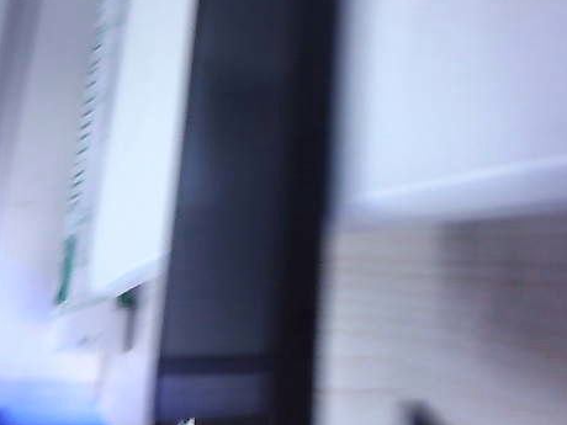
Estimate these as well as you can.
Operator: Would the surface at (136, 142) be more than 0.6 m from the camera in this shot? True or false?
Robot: False
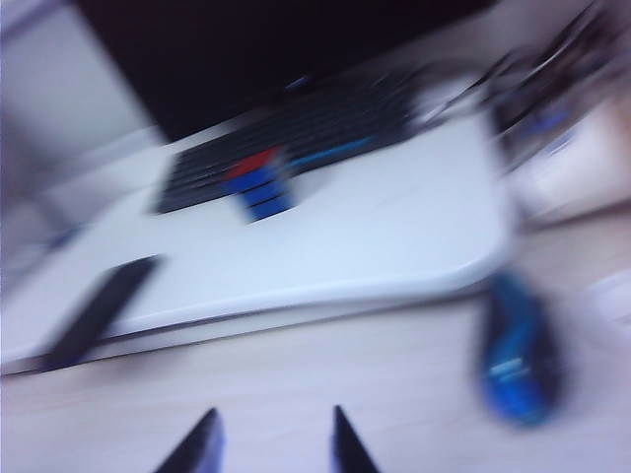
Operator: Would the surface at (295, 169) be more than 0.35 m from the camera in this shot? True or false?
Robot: True
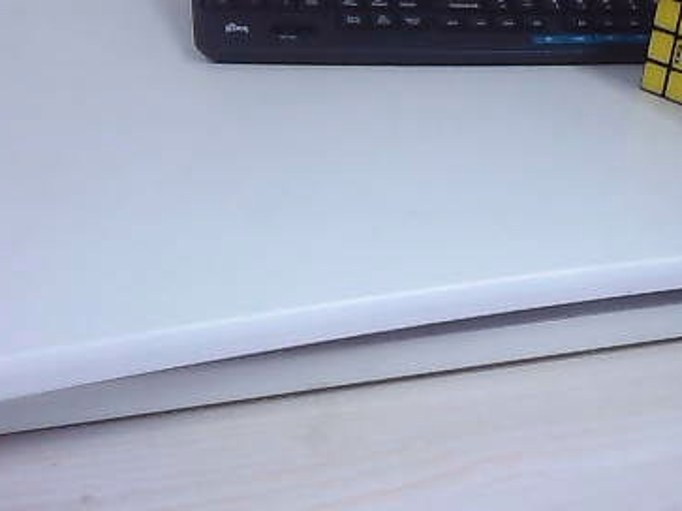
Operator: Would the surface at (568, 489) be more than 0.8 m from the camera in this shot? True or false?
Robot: False
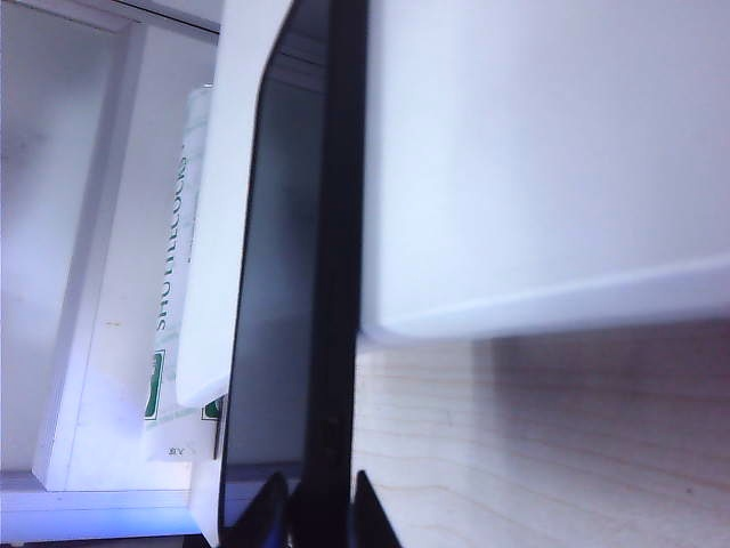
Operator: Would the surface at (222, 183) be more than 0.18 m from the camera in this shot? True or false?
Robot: True
